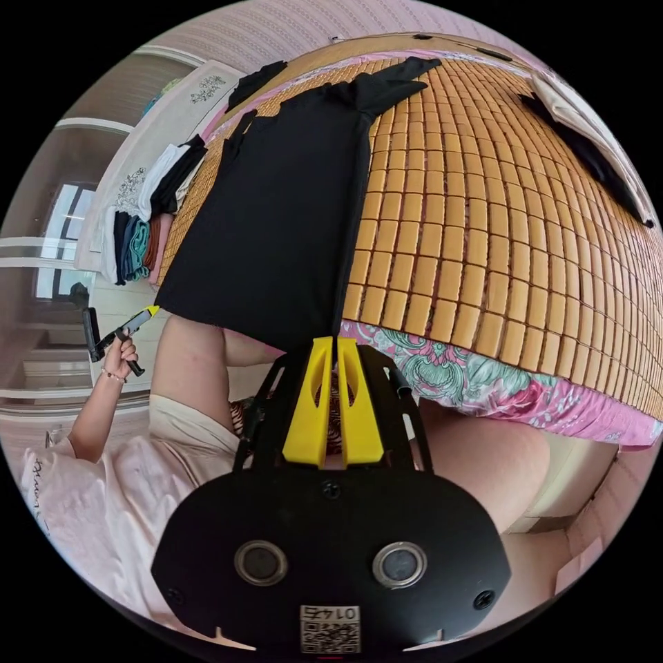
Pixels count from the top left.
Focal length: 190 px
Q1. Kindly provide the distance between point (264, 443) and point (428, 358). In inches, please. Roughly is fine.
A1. 6 inches

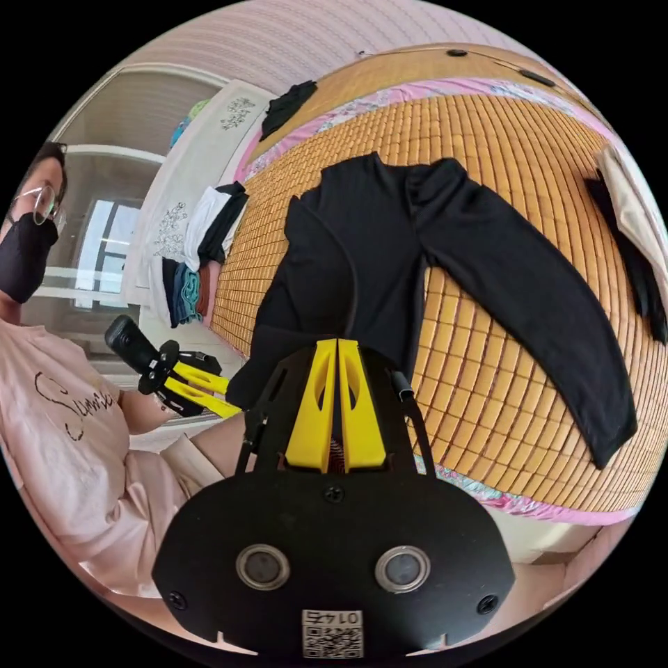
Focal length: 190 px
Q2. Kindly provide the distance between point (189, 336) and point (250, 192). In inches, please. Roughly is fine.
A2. 40 inches

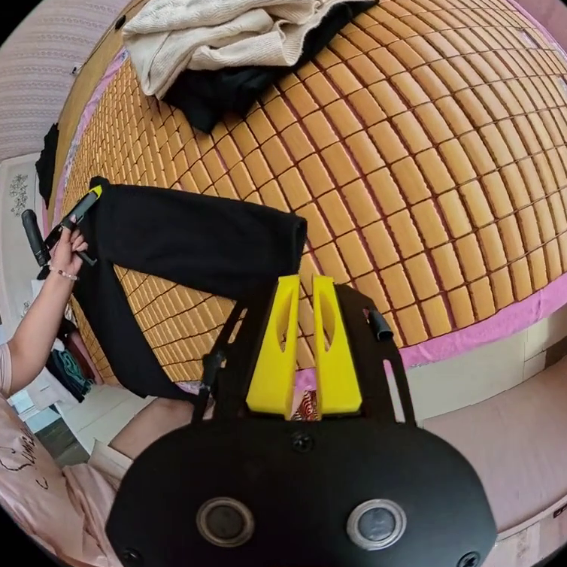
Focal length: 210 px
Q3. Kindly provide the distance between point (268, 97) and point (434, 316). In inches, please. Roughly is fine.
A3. 10 inches

